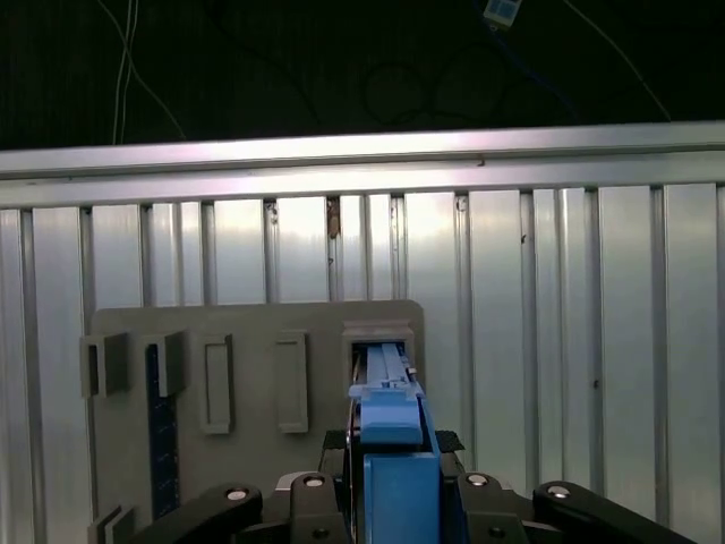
### What is the direct line distance between pixel [645, 240] and pixel [30, 474], in centimetres? Roughly is fine.
approximately 42 cm

### Looking at this photo, what's the depth of pixel [154, 249], in centimetres? Roughly is fine.
approximately 29 cm

### Could you work out the distance between pixel [544, 521] and pixel [287, 207], in centimetres? Roughly is fine.
approximately 22 cm

### Taking depth into account, what's the distance between pixel [444, 45] and pixel [154, 249], in centimetres? Roughly is fine.
approximately 104 cm

### Need the closer of pixel [544, 521] and pixel [645, 240] to the camera.
pixel [544, 521]

### What's the range from the camera to pixel [444, 45], in centimetres? Roughly is fine.
approximately 110 cm

### What's the distance from my viewpoint to pixel [467, 438], in centimetres? Roughly is fine.
approximately 28 cm

### Estimate the distance from the camera to pixel [287, 207]. I need it in centimetres. Roughly is fine.
approximately 28 cm

